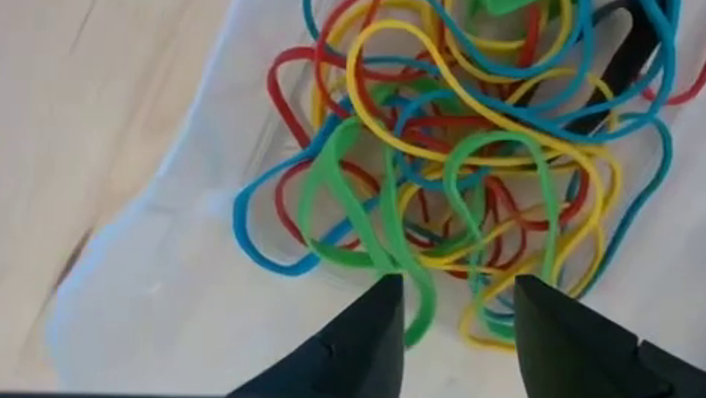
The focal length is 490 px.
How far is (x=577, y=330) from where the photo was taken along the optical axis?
0.238 ft

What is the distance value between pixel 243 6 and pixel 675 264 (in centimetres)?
16.8

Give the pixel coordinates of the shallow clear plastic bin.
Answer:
(154, 290)

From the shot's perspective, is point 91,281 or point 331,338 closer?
point 331,338

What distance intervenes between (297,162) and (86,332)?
0.332 ft

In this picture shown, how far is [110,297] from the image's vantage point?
0.575 feet

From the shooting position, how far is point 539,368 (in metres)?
0.085

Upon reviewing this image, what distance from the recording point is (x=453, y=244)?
0.142 m

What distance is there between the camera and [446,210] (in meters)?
0.150

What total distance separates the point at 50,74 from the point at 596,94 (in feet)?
0.531

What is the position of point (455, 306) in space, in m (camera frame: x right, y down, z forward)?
(0.036, 0.038, 0.168)

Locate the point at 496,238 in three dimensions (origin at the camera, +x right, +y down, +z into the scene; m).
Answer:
(0.044, 0.012, 0.145)

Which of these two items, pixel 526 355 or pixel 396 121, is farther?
pixel 396 121

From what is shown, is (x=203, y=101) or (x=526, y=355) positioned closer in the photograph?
(x=526, y=355)

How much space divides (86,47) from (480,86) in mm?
119

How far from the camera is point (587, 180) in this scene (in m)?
0.129

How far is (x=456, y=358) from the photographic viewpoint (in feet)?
0.571

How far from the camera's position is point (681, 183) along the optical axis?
155mm
